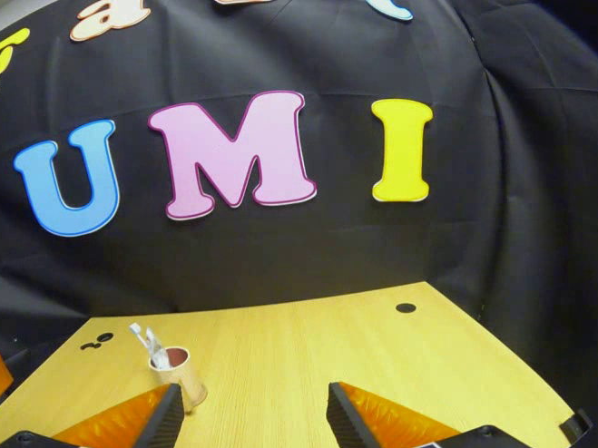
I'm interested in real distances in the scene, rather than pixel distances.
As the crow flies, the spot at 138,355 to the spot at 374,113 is 90.2 cm.
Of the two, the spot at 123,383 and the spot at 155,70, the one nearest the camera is the spot at 123,383.
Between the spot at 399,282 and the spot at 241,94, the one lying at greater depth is the spot at 399,282.
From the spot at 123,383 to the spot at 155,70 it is 82.4 cm.
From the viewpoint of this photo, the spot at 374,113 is 67.1 cm away.
